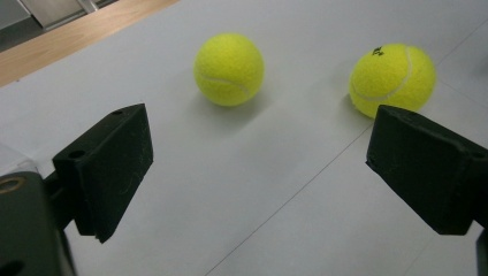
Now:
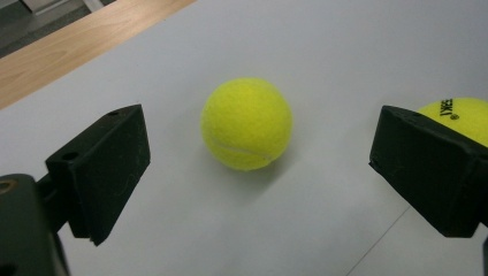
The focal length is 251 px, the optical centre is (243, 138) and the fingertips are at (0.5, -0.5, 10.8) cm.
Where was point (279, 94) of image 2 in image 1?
[252, 43]
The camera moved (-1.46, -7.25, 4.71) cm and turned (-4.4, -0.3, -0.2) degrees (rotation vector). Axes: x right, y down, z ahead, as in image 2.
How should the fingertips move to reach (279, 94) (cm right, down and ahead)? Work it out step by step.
Same point in image 1: (252, 43)
Lens distortion: small
With the camera's turn undone = (252, 43) rotated by (4.4, 0.3, 0.2) degrees = (254, 20)
Shift in y = 20 − 94 = -74 px
Pixels from centre = 20 − 138 = -118 px
Depth = (focal length × move down − pixels from centre × move ahead) ÷ shift = (251 × (-7.25) − (-118) × 4.71) ÷ (-74) = (-1819.75 − (-555.78)) ÷ (-74) = -1263.97 ÷ (-74) = 17.1 cm
Right of the camera = (x − centre x) × depth ÷ focal length = (279 − 243) × 17.1 ÷ 251 = 2.5 cm
Down from the camera = (y − centre y) × depth ÷ focal length = (94 − 138) × 17.1 ÷ 251 = -3.0 cm
Offset = (right, down, depth) − fingertips = (2.5, -3.0, 17.1) − (0.5, -0.5, 10.8) = (2.0, -2.5, 6.3) cm
Would closing now pinch that exact spot? no
